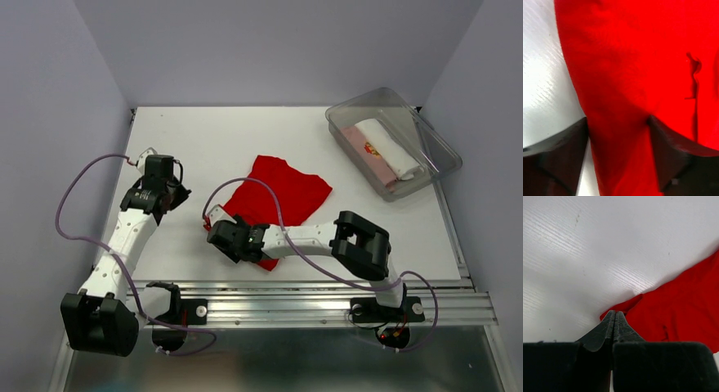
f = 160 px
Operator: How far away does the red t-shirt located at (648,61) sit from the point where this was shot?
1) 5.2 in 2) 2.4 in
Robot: 1
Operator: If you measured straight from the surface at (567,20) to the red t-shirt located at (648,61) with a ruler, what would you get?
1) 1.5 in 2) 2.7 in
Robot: 2
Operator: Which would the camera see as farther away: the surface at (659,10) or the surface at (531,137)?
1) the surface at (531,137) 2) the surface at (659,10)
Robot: 1
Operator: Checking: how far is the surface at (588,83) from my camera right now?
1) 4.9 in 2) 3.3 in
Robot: 1
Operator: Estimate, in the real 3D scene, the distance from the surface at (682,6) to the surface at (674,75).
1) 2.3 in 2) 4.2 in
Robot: 1
